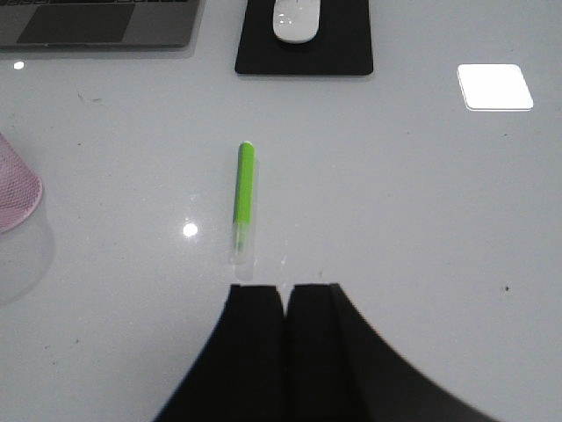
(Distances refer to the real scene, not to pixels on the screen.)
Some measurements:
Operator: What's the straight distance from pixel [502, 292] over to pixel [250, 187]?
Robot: 23.2 cm.
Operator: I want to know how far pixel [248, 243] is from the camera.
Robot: 38.8 cm.
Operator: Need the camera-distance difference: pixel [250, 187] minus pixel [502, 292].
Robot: 5.8 cm.
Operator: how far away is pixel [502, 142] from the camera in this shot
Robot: 44.1 cm.
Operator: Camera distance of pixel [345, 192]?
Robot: 41.5 cm.
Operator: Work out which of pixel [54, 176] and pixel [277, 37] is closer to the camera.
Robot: Pixel [54, 176].
